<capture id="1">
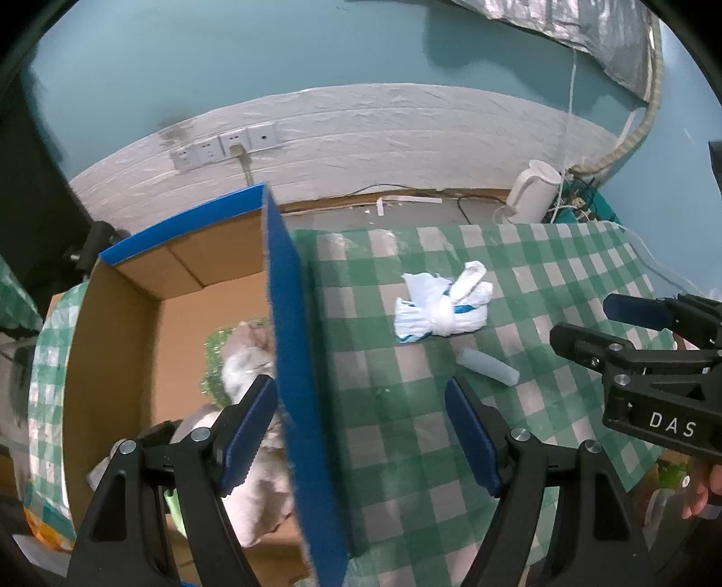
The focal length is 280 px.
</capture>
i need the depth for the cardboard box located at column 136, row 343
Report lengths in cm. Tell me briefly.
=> Maybe 25.0 cm.
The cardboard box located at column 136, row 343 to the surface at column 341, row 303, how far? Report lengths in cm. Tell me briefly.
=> 25.6 cm or so.
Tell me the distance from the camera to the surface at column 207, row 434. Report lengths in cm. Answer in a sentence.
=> The depth is 7.0 cm.
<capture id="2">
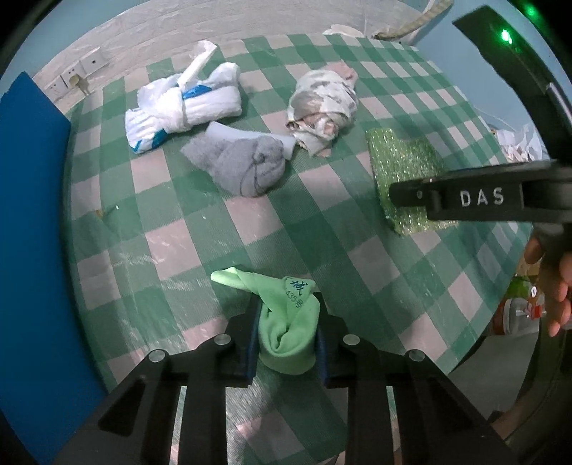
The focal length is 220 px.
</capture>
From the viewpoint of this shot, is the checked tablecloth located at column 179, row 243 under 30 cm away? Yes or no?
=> yes
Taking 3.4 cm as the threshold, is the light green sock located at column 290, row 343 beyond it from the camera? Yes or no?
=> yes
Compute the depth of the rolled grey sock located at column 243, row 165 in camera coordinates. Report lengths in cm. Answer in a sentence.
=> The rolled grey sock located at column 243, row 165 sits about 12.4 cm away.
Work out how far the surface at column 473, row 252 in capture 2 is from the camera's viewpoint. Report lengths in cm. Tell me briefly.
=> 15.3 cm or so.
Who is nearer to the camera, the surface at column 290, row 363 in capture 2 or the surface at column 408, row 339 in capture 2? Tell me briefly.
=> The surface at column 290, row 363 in capture 2, I think.
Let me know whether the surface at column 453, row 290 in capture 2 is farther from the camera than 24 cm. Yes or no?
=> no
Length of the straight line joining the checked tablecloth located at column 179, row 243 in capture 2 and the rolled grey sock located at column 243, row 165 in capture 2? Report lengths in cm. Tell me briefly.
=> Roughly 6.5 cm in a straight line.
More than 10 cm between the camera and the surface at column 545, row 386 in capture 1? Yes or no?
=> yes
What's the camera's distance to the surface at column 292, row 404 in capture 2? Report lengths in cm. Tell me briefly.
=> Estimated at 10.8 cm.
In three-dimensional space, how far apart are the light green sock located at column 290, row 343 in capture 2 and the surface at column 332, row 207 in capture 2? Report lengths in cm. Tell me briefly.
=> Roughly 10.6 cm.
